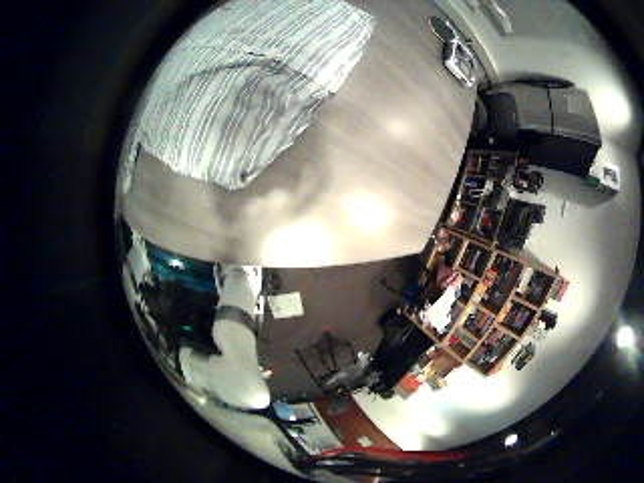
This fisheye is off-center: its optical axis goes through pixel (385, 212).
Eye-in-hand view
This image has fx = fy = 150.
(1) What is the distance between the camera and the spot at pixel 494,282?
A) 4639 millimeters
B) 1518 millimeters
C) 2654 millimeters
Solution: B
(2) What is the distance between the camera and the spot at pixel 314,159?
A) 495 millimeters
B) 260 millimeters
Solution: B
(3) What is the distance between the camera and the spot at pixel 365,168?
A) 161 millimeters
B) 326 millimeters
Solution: B
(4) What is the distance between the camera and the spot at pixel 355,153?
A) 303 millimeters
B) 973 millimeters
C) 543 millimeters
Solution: A
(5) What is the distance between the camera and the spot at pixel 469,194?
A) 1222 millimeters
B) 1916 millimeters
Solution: B
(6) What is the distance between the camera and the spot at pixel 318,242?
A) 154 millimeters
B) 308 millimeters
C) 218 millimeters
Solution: B
